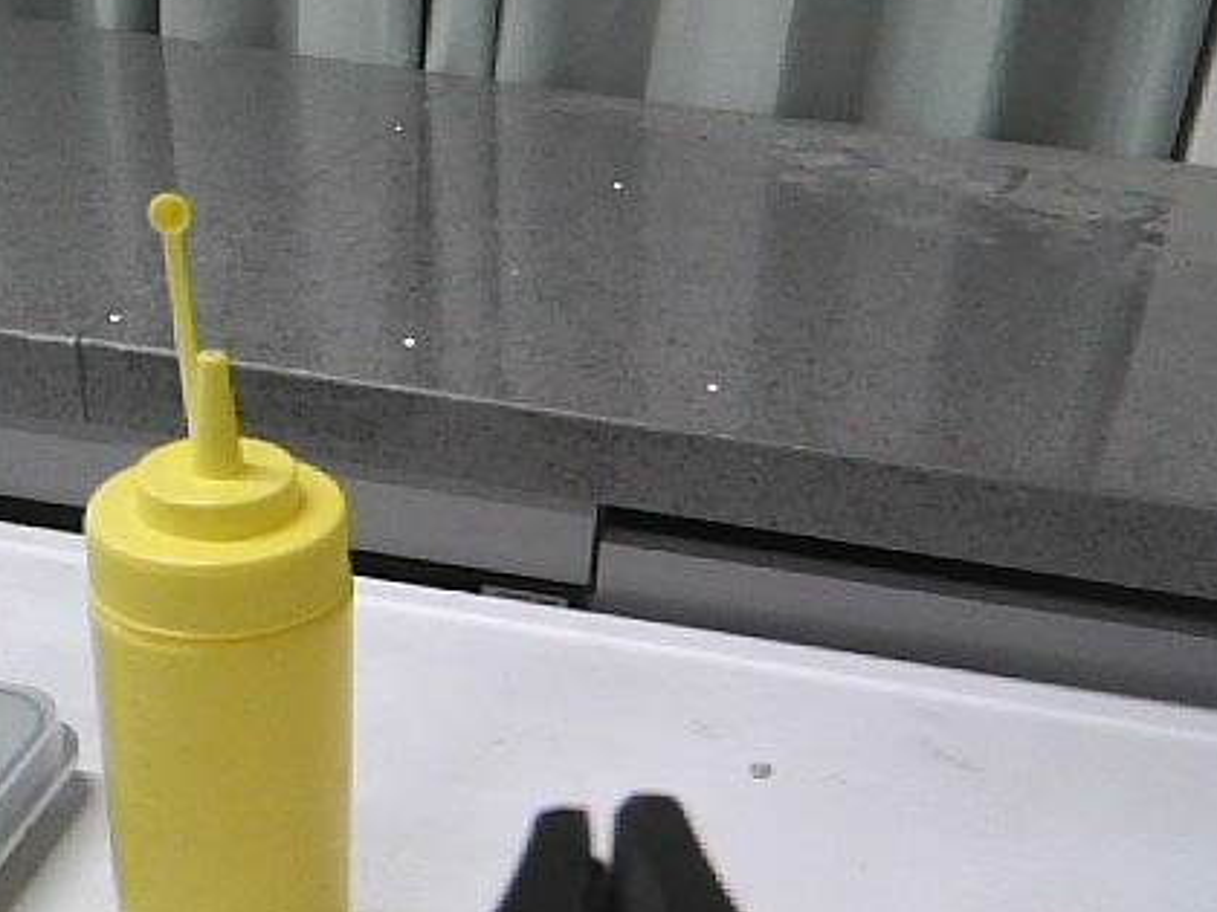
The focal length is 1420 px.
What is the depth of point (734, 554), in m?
0.614
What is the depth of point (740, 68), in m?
1.121
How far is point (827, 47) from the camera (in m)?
1.119
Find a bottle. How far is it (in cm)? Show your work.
Position in the image: (218, 539)
Endpoints: (93, 637), (348, 625)
Size in pixels = √((348 − 93)² + (637 − 625)²) = 255 px
True size ≈ 5.9 cm
Distance from the camera = focal length × true size ÷ size in pixels = 1420 × 5.9 ÷ 255 = 32.9 cm
